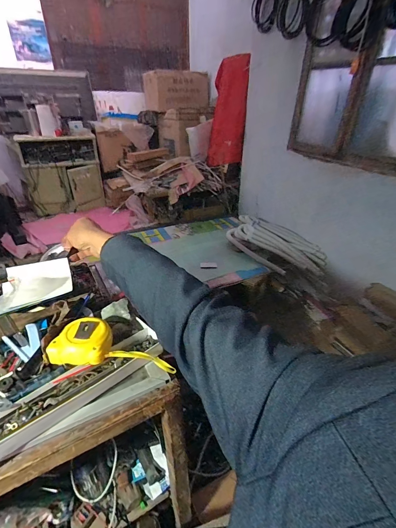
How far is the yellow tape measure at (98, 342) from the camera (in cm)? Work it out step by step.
Edges: (46, 359), (174, 368)
Physical size ≈ 19.6 cm
Apparent size = √((174 − 46)² + (368 − 359)²) = 128 px
Focal length ≈ 270 px
Depth = focal length × physical size ÷ apparent size = 270 × 19.6 ÷ 128 = 41.3 cm
